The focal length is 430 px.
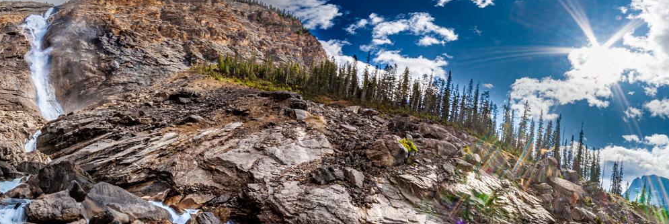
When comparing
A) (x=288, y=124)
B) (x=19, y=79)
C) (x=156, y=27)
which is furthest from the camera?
(x=156, y=27)

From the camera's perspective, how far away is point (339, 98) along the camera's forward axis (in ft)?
180

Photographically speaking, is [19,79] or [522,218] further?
[19,79]

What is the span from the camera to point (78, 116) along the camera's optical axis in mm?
35612

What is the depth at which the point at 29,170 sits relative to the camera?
2810 centimetres

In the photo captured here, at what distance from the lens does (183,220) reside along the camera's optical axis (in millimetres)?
21435

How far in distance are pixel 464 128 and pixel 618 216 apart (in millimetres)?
21307

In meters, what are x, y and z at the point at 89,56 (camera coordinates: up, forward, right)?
(6.50, 52.01, -28.95)

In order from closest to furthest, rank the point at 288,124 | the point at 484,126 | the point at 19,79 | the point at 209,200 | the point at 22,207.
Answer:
the point at 22,207, the point at 209,200, the point at 288,124, the point at 19,79, the point at 484,126

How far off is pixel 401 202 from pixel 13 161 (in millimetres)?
27390

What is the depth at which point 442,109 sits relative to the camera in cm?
6757

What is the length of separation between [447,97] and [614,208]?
90.1 feet

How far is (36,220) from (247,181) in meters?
9.88

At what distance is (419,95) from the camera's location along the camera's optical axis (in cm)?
6597

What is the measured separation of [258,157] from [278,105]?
8210 millimetres

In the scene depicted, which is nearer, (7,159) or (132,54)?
(7,159)

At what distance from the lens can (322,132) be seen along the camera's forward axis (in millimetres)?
29699

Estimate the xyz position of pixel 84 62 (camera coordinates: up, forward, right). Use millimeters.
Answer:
(5585, 50861, -28869)

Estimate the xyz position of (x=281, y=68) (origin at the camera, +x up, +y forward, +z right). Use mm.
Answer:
(5851, 59959, -7241)

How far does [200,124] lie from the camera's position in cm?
3086

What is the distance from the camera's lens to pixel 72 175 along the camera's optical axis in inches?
916

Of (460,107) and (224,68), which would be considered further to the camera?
(460,107)

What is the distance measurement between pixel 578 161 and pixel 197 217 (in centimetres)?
7572
